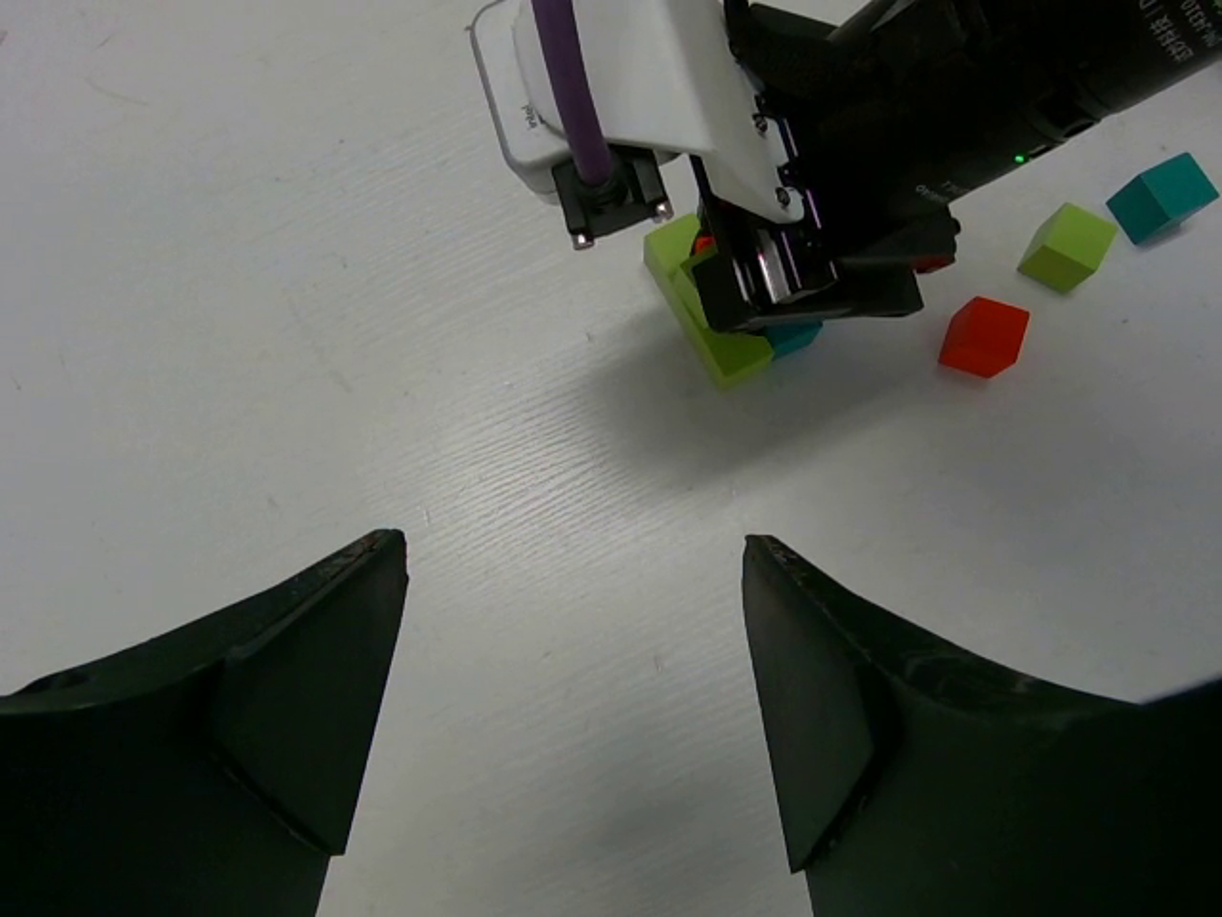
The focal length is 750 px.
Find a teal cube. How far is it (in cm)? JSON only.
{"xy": [1165, 195], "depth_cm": 32.8}
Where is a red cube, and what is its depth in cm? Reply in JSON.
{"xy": [986, 333], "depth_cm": 32.1}
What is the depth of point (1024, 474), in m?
0.334
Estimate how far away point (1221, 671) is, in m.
0.317
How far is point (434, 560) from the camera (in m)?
0.343
